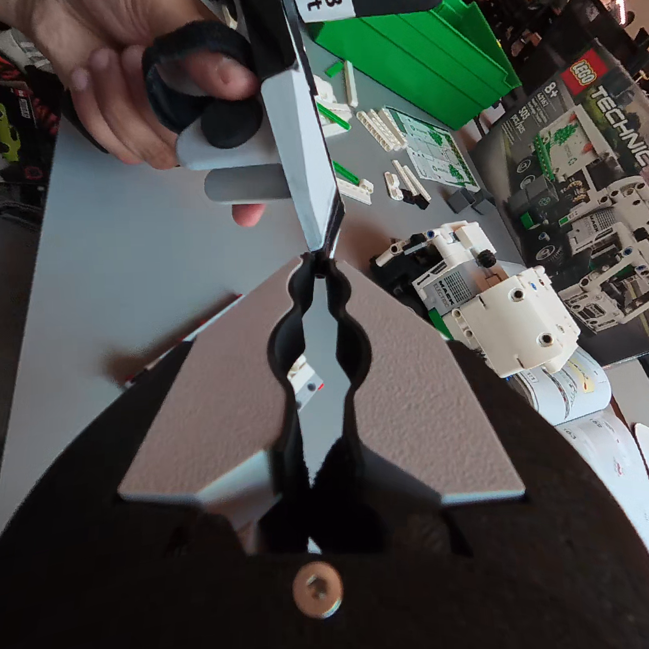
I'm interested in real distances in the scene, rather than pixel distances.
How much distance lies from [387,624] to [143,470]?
4.3 cm

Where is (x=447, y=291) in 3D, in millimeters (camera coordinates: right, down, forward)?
(87, -25, 289)

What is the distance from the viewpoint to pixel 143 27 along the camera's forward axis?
178 mm

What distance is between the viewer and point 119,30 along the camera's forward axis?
183 mm

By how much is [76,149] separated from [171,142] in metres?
0.08

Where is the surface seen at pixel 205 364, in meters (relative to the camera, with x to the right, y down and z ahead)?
(-0.025, 0.008, 0.089)

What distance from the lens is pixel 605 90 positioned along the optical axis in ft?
1.54

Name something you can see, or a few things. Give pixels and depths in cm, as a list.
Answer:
- green bin (408, 52): 49.1 cm
- open booklet (578, 398): 40.5 cm
- white truck model (477, 297): 27.6 cm

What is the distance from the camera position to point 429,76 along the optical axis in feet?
1.73

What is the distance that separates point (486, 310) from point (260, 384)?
22.3 centimetres

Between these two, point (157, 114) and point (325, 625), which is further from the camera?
point (157, 114)

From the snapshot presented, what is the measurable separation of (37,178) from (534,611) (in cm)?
104.7

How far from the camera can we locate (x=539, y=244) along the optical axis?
0.53 meters

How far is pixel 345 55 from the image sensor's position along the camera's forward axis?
49.0cm

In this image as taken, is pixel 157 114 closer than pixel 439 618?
No

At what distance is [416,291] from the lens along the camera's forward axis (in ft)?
1.00

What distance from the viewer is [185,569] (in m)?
0.05
